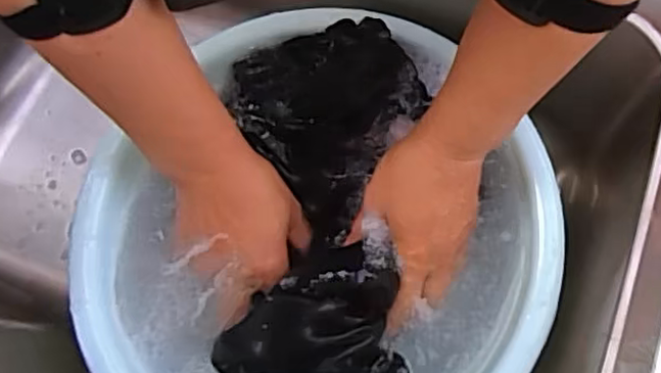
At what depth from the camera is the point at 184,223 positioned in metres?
0.484

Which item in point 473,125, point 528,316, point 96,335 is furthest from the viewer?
point 96,335

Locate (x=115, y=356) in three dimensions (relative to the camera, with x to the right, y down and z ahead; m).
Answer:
(-0.138, 0.110, 0.468)

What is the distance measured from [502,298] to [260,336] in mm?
166

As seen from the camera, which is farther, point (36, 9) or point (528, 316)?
point (528, 316)

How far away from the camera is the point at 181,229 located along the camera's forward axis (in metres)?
0.485

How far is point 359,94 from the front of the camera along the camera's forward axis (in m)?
0.473

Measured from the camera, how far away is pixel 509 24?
0.340 meters

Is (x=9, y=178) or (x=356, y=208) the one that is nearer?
(x=356, y=208)

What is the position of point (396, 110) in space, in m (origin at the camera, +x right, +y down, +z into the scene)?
(0.048, -0.054, 0.471)

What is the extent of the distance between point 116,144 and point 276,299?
16.9cm

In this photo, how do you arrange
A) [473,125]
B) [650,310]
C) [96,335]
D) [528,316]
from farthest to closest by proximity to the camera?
[96,335] > [528,316] > [473,125] > [650,310]

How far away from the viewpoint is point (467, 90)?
0.372 metres

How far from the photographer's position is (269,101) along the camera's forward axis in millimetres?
507

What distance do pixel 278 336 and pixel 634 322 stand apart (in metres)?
0.220

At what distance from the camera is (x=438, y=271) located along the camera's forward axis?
463 mm

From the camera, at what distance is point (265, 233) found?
478mm

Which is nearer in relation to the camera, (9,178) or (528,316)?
(528,316)

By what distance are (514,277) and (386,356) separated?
4.09 inches

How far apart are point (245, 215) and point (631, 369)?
10.33 inches

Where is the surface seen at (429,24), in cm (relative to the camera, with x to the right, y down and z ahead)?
(7.4, -12.0, 48.0)

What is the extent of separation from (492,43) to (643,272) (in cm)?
15.0

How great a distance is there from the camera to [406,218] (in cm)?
43.0
